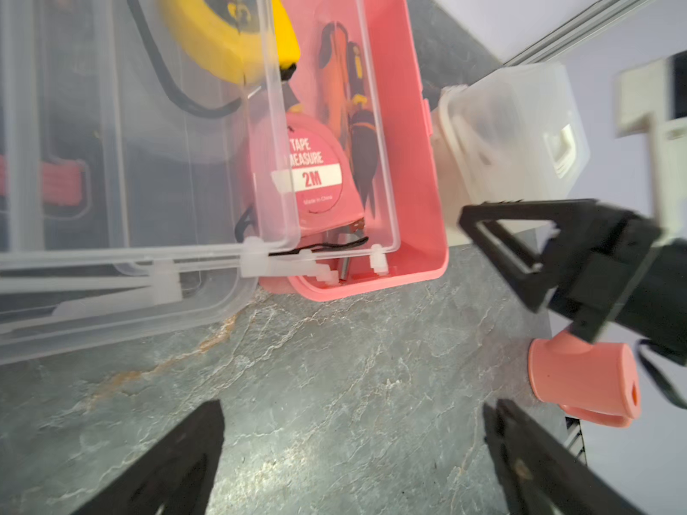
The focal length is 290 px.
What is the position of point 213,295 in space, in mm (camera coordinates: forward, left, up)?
(197, 87, -24)

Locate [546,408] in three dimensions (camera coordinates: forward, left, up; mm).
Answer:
(489, -348, -242)

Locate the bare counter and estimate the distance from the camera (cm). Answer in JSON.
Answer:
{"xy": [336, 357], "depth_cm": 25.0}

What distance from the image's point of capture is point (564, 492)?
6.3 centimetres

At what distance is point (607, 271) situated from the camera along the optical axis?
0.14m

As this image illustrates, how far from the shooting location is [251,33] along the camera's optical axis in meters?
0.14

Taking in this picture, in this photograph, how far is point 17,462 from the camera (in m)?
0.14

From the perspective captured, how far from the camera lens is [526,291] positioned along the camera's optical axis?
173mm

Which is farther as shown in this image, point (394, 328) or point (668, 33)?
point (668, 33)

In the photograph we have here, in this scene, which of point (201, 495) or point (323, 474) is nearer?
point (201, 495)

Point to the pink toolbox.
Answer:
(418, 214)

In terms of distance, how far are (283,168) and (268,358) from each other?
0.460 ft

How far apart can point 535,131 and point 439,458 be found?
32.4cm

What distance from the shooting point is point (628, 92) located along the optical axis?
146 mm

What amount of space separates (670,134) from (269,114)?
198mm

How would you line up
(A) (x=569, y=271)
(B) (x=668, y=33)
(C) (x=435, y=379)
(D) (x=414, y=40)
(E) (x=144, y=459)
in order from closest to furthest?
1. (E) (x=144, y=459)
2. (A) (x=569, y=271)
3. (C) (x=435, y=379)
4. (D) (x=414, y=40)
5. (B) (x=668, y=33)

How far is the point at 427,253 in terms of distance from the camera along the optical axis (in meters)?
0.23

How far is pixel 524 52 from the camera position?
24.35 inches

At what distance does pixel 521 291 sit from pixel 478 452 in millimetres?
277
